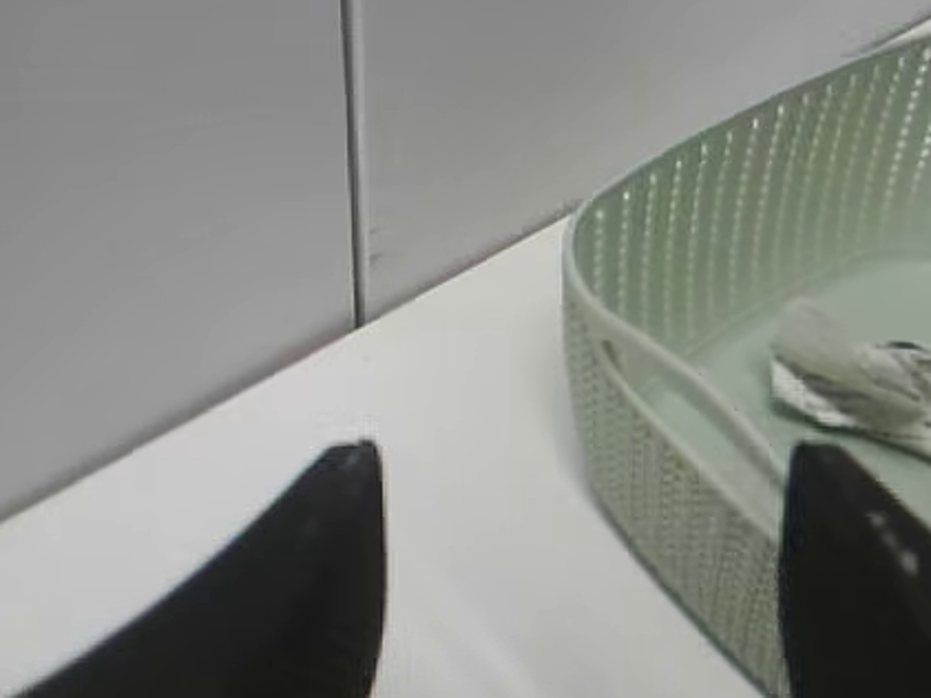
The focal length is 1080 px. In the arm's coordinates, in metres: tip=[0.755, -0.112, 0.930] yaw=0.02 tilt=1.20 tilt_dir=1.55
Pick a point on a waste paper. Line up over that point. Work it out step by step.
Waste paper: at (909, 394)
Where the gripper would land: below the picture
Error right in the picture ≈ 0.115 m
Error up in the picture ≈ 0.140 m
Picture right, in the arm's axes = (cos(yaw), sin(yaw)) = (cos(0.02), sin(0.02)) = (1.000, 0.020)
Picture up, in the arm's axes = (-sin(yaw), cos(yaw)) = (-0.020, 1.000)
Move = error right × picture right + error up × picture up = 0.115 × (1.000, 0.020) + 0.140 × (-0.020, 1.000) = (0.112, 0.142) m
New position = tip + move = (0.755, -0.112) + (0.112, 0.142) = (0.867, 0.030) m
Distance to move = √(0.112² + 0.142²) = 0.181 m
Lined up to begin with (within 0.02 m)? 0.181 ≥ 0.02, so no
